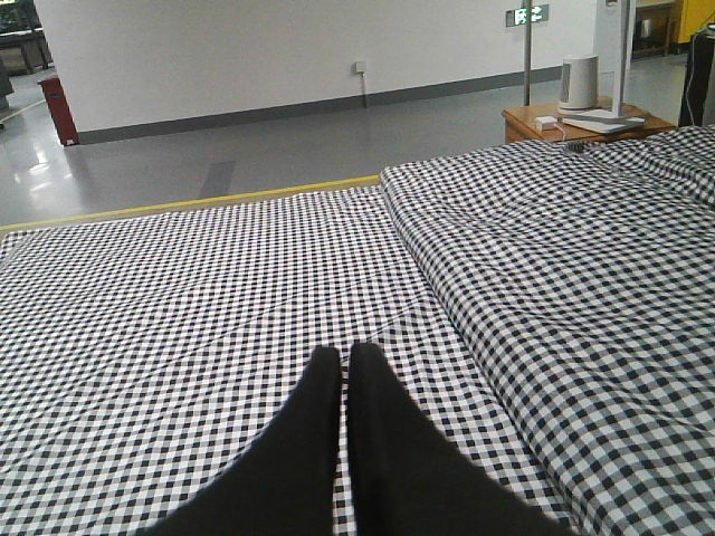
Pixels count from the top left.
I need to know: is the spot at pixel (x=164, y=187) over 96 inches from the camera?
yes

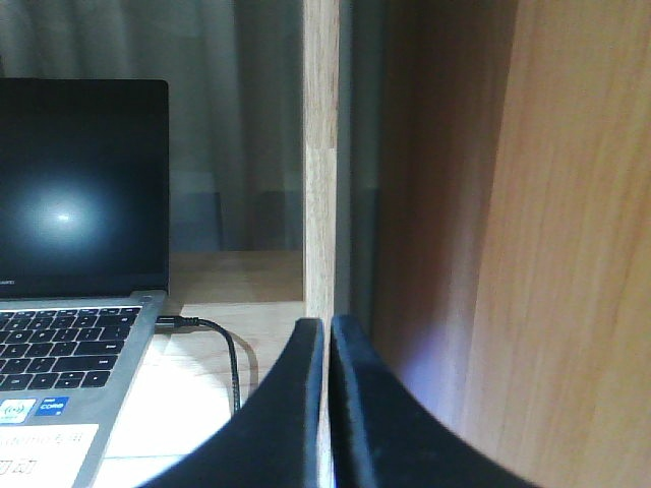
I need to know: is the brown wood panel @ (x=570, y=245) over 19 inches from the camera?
no

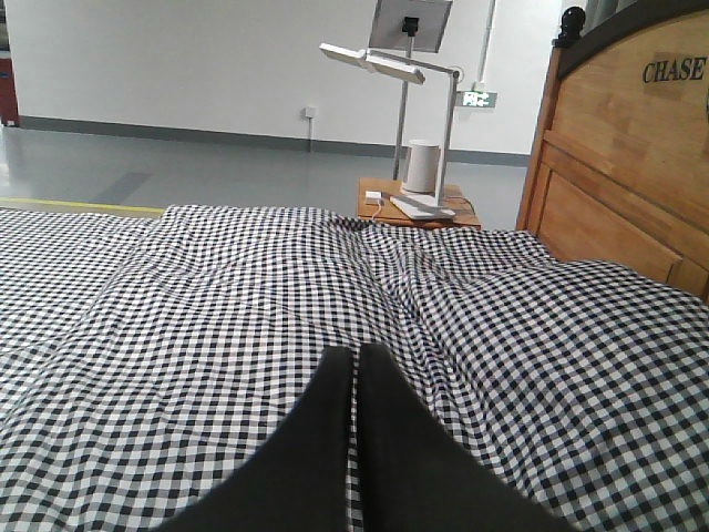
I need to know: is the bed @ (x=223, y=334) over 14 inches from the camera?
yes

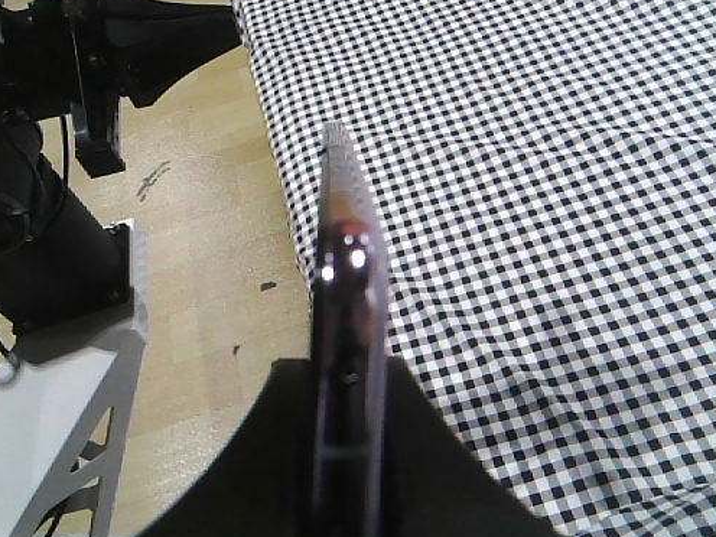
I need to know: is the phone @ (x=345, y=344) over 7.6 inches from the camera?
no

